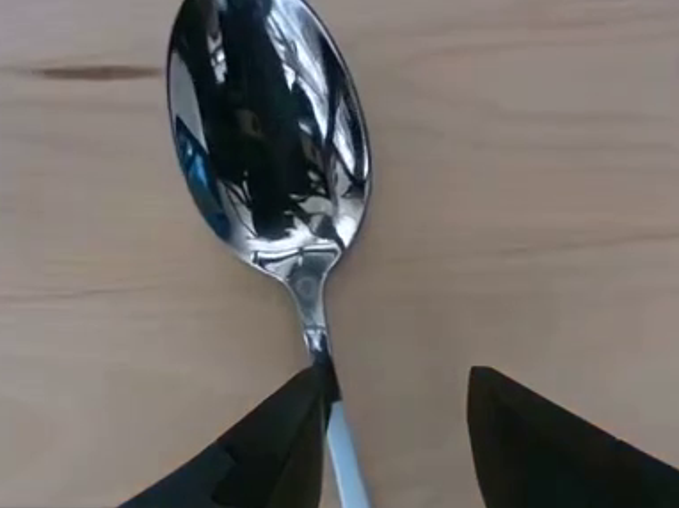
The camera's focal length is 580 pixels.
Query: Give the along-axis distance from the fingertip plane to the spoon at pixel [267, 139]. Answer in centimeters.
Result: Around 1.4 cm to go.
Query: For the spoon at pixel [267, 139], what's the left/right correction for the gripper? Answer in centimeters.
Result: 2.2 cm left to line up with the spoon at pixel [267, 139].
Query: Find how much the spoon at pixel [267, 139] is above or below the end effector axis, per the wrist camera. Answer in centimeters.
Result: Offset is 4.6 cm up.
